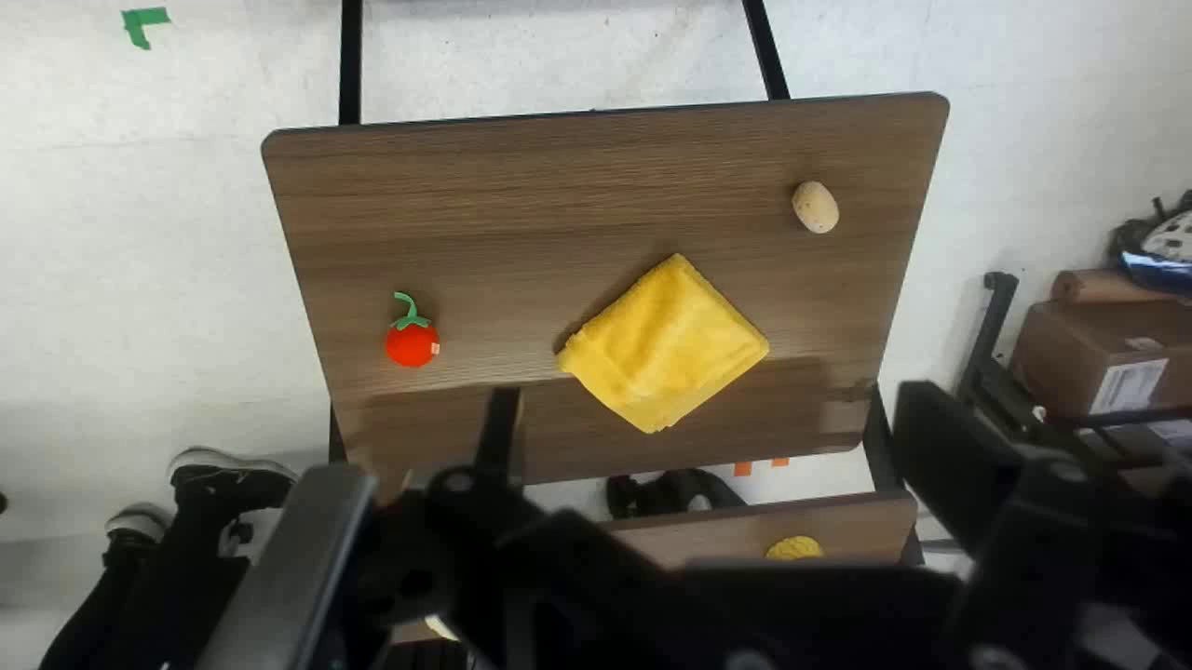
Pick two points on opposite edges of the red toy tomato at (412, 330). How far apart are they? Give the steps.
Real size ~ 7.1 cm
Endpoints: (412, 297), (412, 367)
Size in the image = 367 - 297 = 70 px
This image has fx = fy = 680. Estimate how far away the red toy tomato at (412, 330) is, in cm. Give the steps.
Distance from the camera = focal length * real size / size in the image = 680 * 7.1 / 70 = 69.0 cm
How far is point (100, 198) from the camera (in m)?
1.26
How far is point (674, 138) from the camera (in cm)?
63.0
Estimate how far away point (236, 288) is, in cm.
138.7
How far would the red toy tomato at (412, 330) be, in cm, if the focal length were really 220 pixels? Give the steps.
Distance from the camera = focal length * real size / size in the image = 220 * 7.1 / 70 = 22.3 cm
